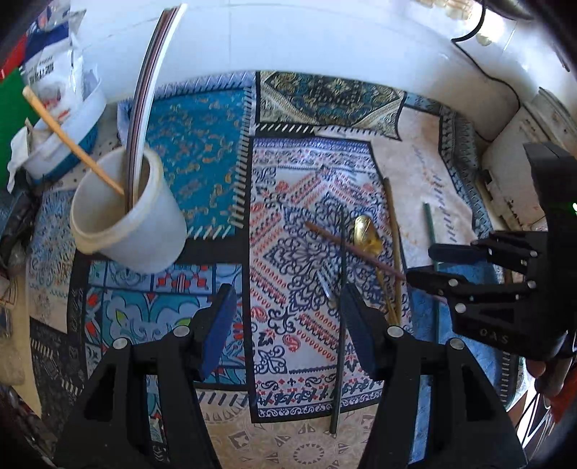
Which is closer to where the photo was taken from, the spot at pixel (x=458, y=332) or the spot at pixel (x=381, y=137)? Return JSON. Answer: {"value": "spot at pixel (x=458, y=332)"}
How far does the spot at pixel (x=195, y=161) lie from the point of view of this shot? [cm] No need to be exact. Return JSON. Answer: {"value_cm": 25}
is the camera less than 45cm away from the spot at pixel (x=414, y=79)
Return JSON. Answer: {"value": true}
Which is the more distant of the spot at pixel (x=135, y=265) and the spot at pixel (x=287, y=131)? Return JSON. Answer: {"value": "spot at pixel (x=287, y=131)"}
